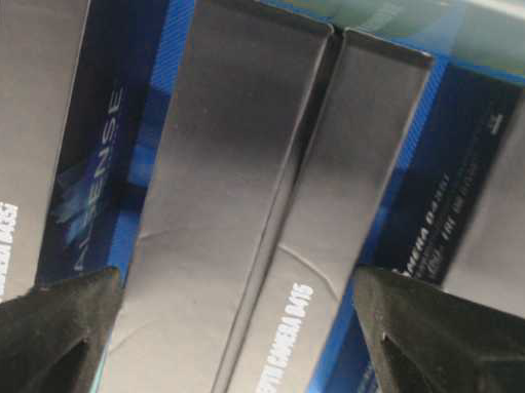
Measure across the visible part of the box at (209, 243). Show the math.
Actual size ~ 3.3 cm
Opposite edges: (140, 225), (268, 258)
Size in pixels = sqrt((268 - 140)**2 + (258 - 225)**2) = 132 px
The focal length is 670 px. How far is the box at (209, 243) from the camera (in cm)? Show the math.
Distance from the camera = focal length * actual size / size in pixels = 670 * 3.3 / 132 = 16.8 cm
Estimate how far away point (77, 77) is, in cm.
16.1
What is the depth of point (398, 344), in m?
0.131
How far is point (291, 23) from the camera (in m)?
0.146
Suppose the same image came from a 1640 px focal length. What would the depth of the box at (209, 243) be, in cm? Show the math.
Distance from the camera = focal length * actual size / size in pixels = 1640 * 3.3 / 132 = 41.0 cm
